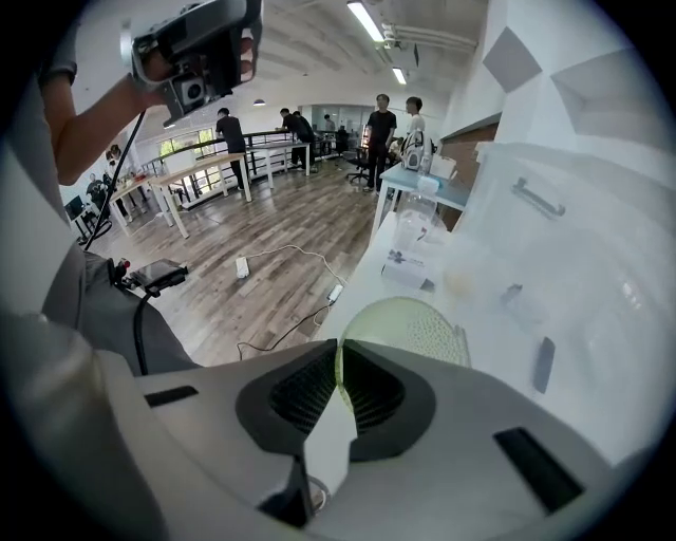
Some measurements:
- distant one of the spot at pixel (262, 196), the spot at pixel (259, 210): The spot at pixel (262, 196)
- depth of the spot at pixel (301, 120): 291 centimeters
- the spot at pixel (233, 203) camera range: 226 centimeters
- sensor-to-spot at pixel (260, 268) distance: 133 centimeters
